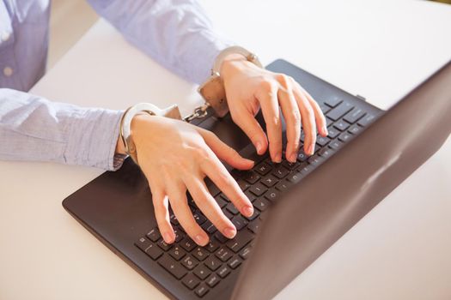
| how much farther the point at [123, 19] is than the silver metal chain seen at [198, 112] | 15.0 centimetres |
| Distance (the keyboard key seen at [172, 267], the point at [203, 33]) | 37.5 centimetres |
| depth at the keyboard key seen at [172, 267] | 82.1 centimetres |
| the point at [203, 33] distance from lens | 108.2 centimetres |
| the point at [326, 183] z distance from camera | 70.7 centimetres |
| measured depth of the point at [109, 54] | 112.3 centimetres |
